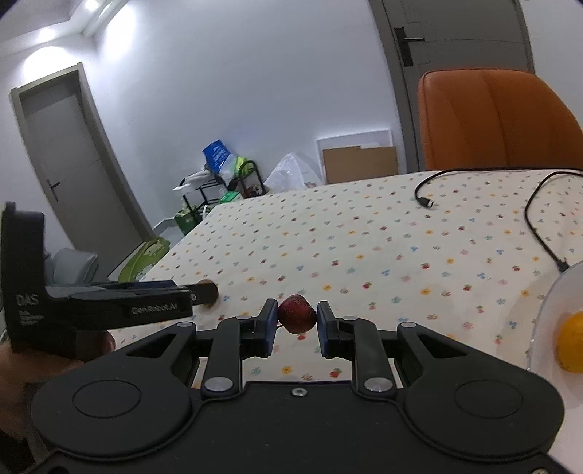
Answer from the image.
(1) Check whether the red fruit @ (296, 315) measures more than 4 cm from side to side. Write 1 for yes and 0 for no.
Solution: 0
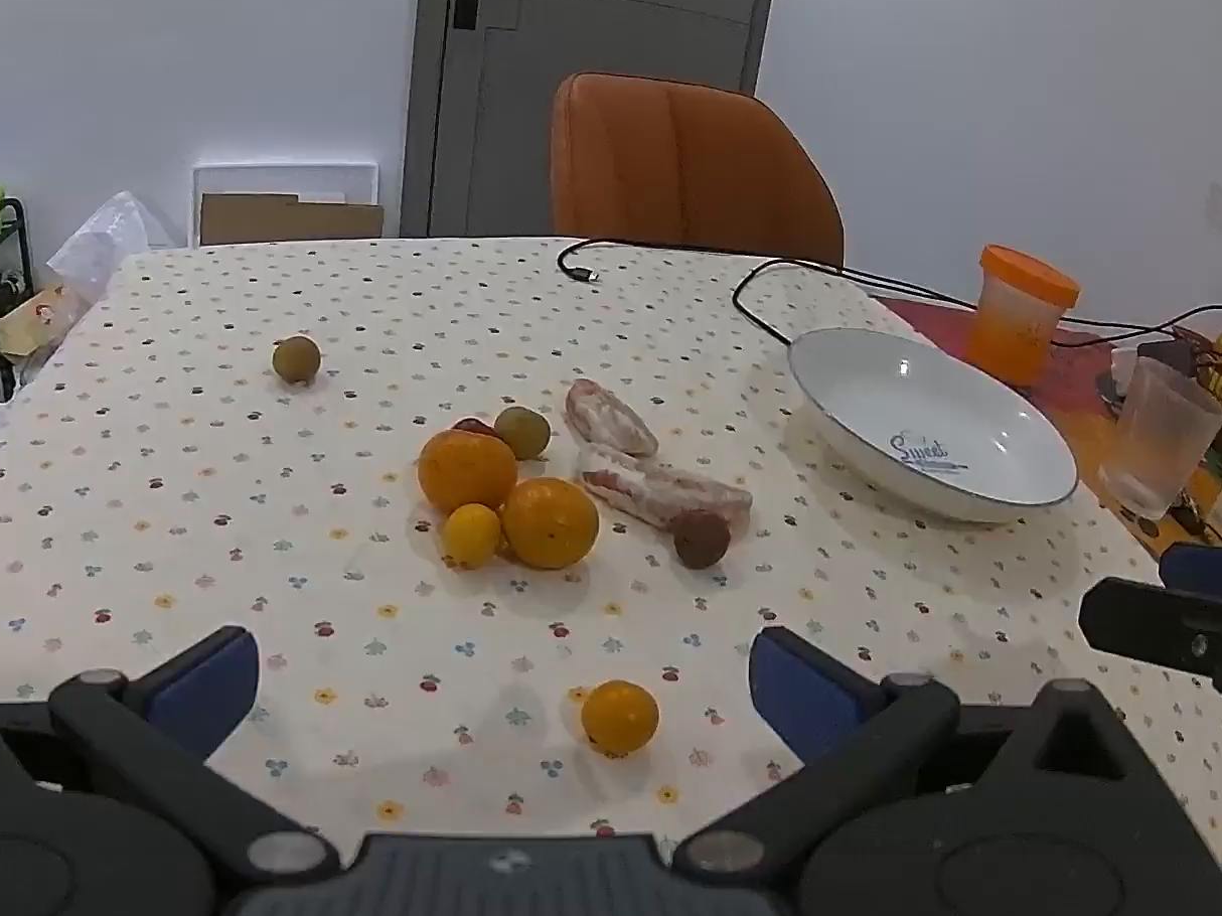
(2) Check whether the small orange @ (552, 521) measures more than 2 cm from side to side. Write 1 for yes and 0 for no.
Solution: 1
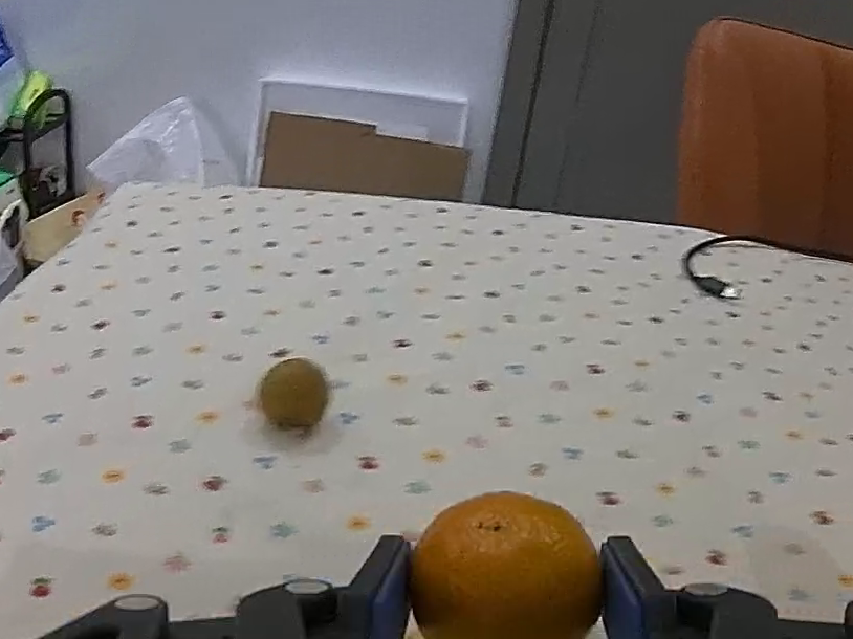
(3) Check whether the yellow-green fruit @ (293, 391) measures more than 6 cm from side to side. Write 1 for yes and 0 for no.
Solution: 0
